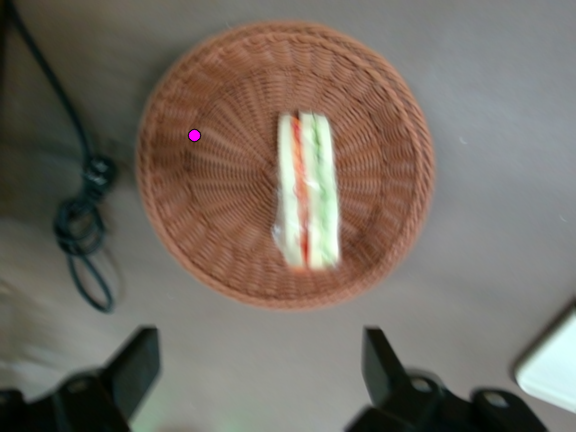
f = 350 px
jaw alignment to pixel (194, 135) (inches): left 4, then up 4
